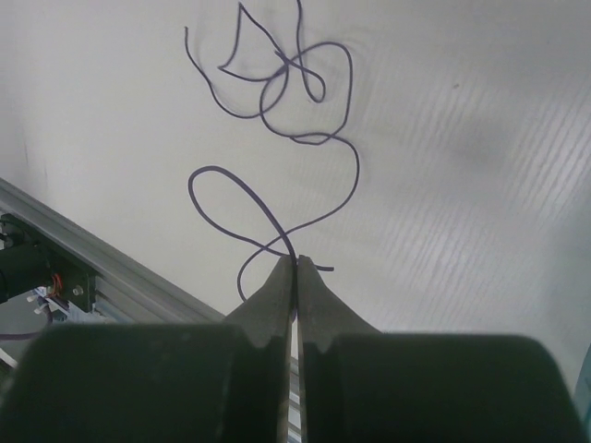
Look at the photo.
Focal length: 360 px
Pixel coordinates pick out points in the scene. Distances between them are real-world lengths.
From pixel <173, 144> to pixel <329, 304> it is 28.9 cm.
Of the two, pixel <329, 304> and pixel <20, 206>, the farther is pixel <20, 206>.
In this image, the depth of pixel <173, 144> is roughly 33.7 cm.
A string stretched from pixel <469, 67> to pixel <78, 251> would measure 47.6 cm.
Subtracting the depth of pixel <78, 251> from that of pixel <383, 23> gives -23.5 cm.
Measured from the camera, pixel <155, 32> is 31.2 cm away.
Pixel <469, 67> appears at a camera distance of 21.3 cm.
